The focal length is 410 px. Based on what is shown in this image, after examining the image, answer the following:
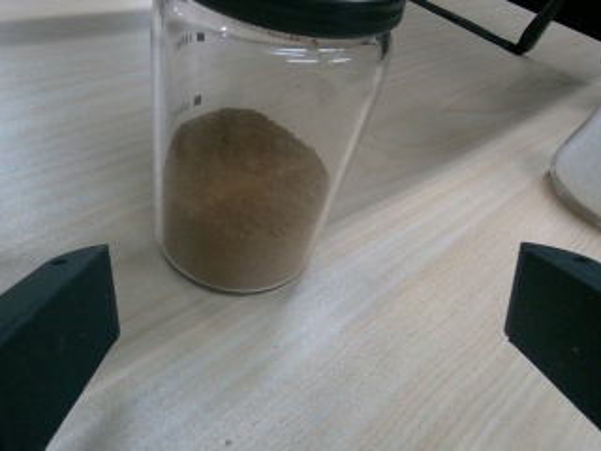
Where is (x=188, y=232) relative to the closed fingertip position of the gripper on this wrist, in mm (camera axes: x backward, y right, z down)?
(-6, -36, -6)

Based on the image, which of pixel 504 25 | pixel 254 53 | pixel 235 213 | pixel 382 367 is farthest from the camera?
pixel 504 25

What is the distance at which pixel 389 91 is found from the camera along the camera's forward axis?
278 mm

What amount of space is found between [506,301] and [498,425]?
2.12 inches

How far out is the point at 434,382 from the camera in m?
0.14

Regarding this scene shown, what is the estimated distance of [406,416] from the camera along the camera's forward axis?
12.6cm

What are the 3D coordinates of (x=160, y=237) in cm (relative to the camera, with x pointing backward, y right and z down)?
(-13.7, -4.8, 0.4)

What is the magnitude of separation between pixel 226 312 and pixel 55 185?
0.283 feet

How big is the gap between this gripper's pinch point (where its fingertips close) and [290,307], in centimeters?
3.6

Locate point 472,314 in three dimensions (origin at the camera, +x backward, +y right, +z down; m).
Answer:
(-0.160, 0.066, 0.034)

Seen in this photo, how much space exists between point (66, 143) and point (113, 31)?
0.385 feet

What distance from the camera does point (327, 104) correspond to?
3.59 inches

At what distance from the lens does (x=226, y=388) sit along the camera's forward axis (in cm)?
11.8

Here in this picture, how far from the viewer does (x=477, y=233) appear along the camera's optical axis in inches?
7.69

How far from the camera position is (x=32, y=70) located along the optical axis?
0.20 m

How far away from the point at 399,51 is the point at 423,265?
0.733 feet

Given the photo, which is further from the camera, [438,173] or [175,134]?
[438,173]

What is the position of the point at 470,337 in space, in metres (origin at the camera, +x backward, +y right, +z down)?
(-0.153, 0.062, 0.041)

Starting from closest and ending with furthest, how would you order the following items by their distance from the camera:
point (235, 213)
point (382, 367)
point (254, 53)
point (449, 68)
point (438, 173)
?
point (254, 53)
point (235, 213)
point (382, 367)
point (438, 173)
point (449, 68)

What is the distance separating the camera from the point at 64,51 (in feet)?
0.72

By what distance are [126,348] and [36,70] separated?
0.17 metres

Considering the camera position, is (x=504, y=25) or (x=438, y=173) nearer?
(x=438, y=173)

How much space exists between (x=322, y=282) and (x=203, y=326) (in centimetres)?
4.7

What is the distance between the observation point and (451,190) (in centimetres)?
21.4

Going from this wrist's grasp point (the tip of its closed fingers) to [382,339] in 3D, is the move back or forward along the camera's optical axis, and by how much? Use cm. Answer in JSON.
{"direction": "forward", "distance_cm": 2.9}

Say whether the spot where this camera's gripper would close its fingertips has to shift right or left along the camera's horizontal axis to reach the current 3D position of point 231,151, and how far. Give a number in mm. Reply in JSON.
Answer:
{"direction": "left", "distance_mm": 20}

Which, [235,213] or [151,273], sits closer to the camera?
[235,213]
